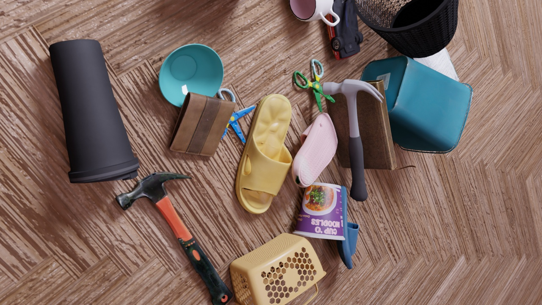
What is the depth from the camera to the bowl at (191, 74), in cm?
70.5
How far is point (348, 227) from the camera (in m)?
0.940
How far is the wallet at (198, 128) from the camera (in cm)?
73.4
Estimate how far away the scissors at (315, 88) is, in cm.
90.6
